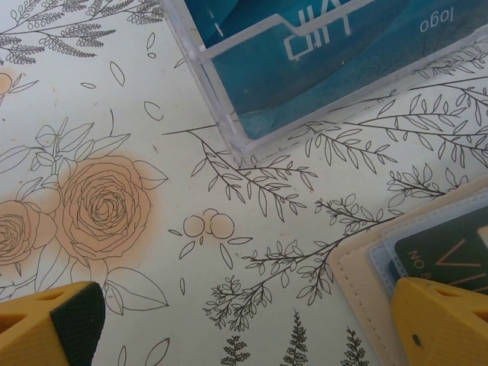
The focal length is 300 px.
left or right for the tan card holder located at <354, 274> right
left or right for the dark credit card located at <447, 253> right
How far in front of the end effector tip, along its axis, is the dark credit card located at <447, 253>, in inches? 0.3
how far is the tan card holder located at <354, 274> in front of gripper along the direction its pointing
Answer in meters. 0.010
